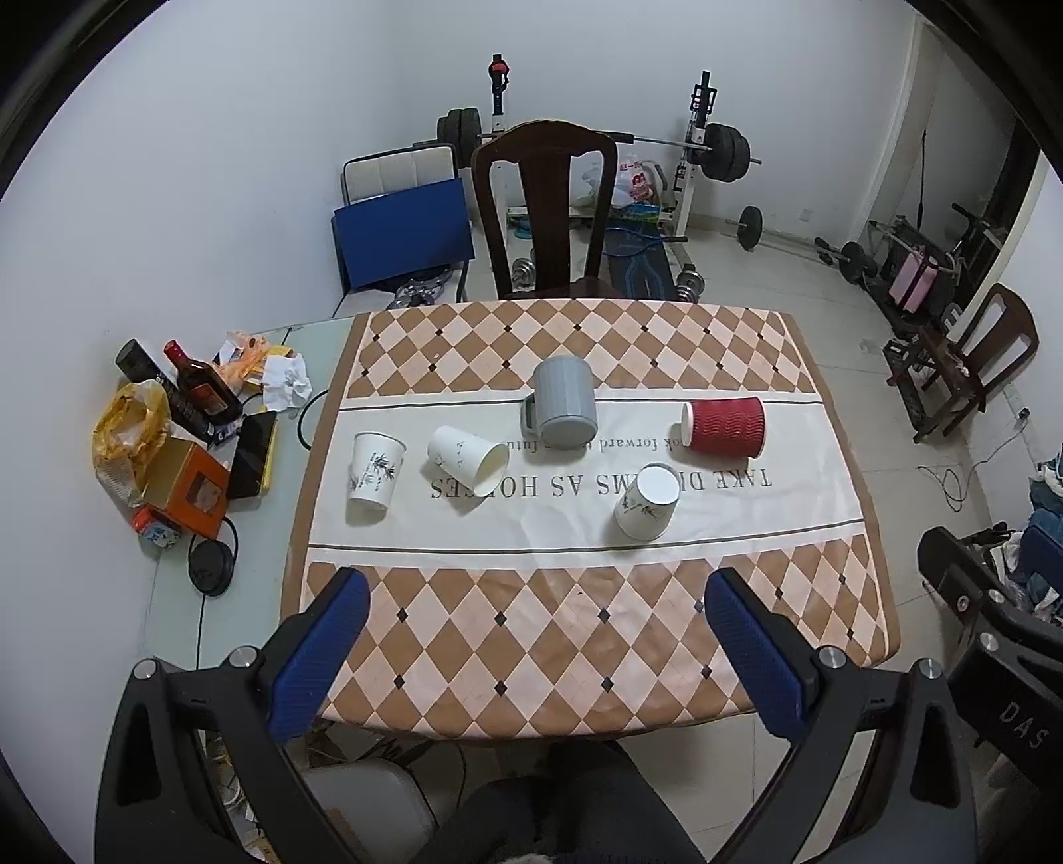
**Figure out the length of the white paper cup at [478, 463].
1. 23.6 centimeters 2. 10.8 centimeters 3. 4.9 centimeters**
2

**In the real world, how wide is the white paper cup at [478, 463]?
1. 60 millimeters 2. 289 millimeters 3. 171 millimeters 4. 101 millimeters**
1

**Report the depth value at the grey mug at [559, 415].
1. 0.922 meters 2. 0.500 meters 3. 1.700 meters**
2

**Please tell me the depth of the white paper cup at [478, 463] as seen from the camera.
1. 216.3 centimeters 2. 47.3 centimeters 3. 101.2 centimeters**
2

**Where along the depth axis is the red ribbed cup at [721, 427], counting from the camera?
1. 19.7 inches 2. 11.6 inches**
1

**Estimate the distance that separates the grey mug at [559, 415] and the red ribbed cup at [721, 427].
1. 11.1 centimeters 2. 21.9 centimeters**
2

